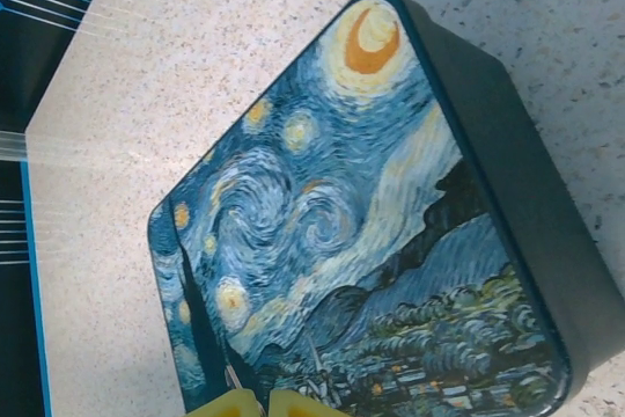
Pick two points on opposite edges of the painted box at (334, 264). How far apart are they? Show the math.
True size ≈ 18.2 cm
Opposite edges: (173, 348), (547, 155)
Apparent size = √((547 - 173)² + (348 - 155)²) = 421 px
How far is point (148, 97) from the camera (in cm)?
41.1
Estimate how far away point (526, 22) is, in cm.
17.0
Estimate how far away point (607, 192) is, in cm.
15.3
